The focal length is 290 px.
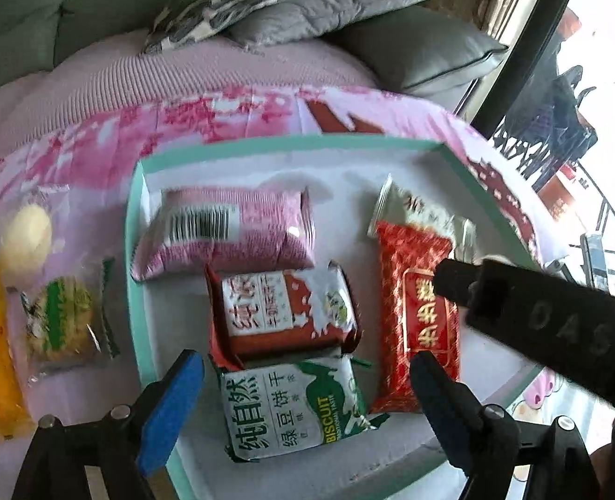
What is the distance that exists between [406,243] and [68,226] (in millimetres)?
245

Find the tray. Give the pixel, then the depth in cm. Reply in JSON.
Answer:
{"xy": [139, 282], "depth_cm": 13.0}

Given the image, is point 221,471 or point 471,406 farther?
point 221,471

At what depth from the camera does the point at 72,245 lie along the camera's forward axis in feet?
0.503

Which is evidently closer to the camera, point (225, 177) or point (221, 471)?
point (221, 471)

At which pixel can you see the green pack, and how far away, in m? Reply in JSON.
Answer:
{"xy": [295, 410], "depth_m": 0.106}

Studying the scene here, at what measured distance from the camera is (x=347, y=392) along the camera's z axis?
113mm

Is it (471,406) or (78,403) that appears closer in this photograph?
(471,406)

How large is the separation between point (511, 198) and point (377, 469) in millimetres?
343

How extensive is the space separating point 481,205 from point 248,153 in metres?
0.219

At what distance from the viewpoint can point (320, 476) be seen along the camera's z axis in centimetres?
11.1

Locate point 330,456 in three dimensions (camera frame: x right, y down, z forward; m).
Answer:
(0.012, 0.104, 0.117)

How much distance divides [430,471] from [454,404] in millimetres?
65

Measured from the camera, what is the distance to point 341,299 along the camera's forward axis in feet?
0.462

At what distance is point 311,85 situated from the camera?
1.141ft

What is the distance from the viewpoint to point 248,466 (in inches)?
4.22

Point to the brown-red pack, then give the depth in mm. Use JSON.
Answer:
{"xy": [283, 315], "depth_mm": 131}

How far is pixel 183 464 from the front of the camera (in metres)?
0.096

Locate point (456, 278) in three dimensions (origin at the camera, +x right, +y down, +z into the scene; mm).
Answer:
(62, 11, 108)

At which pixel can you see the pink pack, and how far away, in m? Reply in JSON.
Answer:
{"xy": [232, 235], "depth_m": 0.143}

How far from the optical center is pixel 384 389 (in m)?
0.135
